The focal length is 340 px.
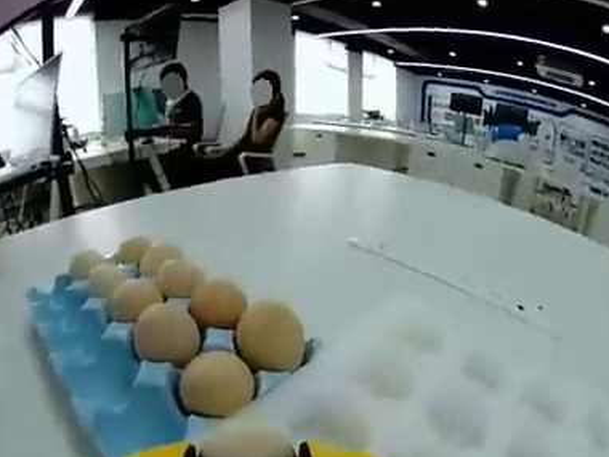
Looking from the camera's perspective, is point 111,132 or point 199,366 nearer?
point 199,366

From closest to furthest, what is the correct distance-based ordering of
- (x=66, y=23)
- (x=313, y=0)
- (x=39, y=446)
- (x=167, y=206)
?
(x=39, y=446)
(x=167, y=206)
(x=66, y=23)
(x=313, y=0)

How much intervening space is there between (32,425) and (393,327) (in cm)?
25.7

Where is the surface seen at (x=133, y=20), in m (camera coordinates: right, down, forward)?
(-2.246, -3.185, 3.801)

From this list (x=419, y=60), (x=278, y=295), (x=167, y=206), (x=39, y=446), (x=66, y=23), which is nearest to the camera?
(x=39, y=446)

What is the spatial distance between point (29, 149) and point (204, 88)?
474.6cm

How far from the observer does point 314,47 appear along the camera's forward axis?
560.4cm

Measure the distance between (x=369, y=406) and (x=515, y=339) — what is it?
0.205 m

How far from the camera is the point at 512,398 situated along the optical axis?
0.160 meters

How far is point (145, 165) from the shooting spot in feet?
6.906

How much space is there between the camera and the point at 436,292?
0.344m

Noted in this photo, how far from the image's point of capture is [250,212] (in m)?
0.570

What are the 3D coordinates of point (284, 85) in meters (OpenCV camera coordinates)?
(-0.218, -2.076, 4.601)

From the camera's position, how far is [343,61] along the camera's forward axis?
6.079m

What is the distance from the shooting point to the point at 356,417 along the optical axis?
0.149 meters

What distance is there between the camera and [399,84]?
22.458ft

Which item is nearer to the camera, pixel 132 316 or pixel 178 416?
pixel 178 416

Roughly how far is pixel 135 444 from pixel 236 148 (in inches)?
94.58

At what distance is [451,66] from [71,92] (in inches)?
269.20

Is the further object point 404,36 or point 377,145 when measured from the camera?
point 404,36

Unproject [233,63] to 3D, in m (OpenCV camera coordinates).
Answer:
(-0.881, -2.335, 4.252)

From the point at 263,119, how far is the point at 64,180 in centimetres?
182.1

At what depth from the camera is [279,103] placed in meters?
2.392
